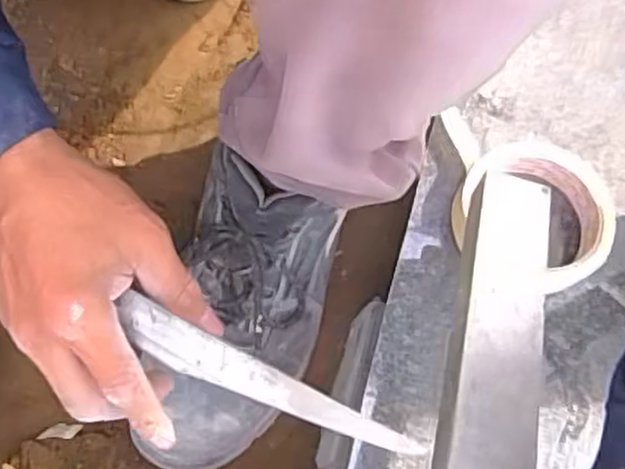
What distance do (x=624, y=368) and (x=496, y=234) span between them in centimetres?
11.8

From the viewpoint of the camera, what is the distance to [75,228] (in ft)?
1.01

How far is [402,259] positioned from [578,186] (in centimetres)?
12.3

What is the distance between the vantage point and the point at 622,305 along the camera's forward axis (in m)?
0.47

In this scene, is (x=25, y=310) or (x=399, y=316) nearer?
(x=25, y=310)

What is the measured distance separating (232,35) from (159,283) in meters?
0.35

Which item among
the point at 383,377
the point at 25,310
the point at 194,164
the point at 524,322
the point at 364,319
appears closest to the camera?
the point at 25,310

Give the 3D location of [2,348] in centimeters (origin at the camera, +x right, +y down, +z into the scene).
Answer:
(-23.5, 8.7, 52.2)

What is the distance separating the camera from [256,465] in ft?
1.66

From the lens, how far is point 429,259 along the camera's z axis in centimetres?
46.5

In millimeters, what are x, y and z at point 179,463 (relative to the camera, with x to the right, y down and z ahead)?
(-90, 153, 472)

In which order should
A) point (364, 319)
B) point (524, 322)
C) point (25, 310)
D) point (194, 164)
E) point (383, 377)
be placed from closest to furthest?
point (25, 310) → point (524, 322) → point (383, 377) → point (364, 319) → point (194, 164)

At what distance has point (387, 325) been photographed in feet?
1.47

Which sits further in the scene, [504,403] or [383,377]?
[383,377]

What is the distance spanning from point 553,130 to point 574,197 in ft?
0.18

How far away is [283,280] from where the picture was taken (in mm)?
483

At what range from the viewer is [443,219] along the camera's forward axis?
476 millimetres

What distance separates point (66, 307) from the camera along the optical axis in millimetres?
291

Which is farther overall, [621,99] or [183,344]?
[621,99]

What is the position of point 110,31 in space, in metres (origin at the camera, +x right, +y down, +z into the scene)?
(-0.173, -0.173, 0.600)

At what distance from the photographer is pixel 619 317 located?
46.8 centimetres

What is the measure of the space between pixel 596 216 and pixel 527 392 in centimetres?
17.7

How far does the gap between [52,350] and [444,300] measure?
247 mm
